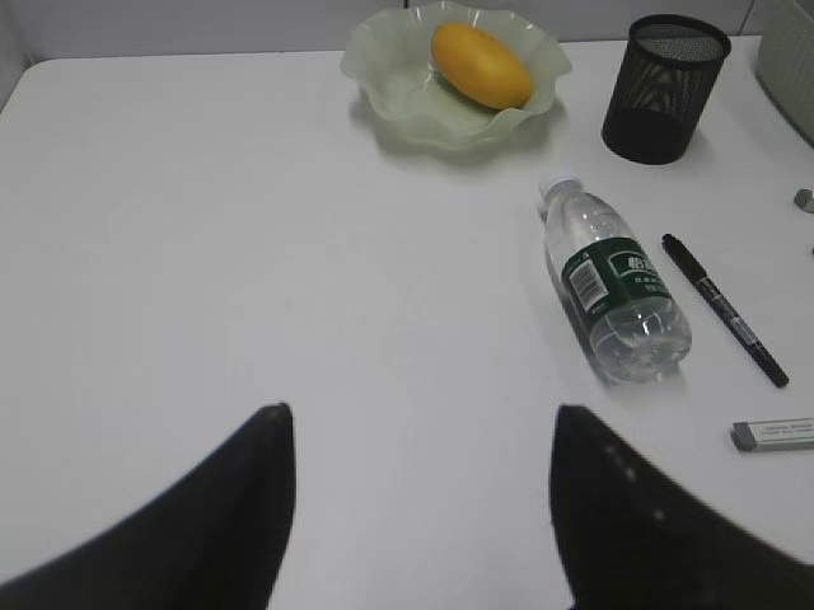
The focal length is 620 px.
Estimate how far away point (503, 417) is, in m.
0.394
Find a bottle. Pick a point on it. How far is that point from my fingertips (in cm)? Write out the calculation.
Where the fingertips would meet: pixel (421, 467), depth ~ 12.0 cm
Bottle: pixel (614, 291), depth ~ 39.8 cm
Ahead = object depth - fingertip depth = 39.8 - 12.0 = 27.8 cm
Right of the fingertips ~ 12.9 cm
Down from the fingertips ~ -3.0 cm
Distance = sqrt(ahead**2 + right**2 + down**2) = sqrt(27.8**2 + 12.9**2 + (-3.0)**2) = 30.8 cm
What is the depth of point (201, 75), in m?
0.645
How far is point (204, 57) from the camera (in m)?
0.668
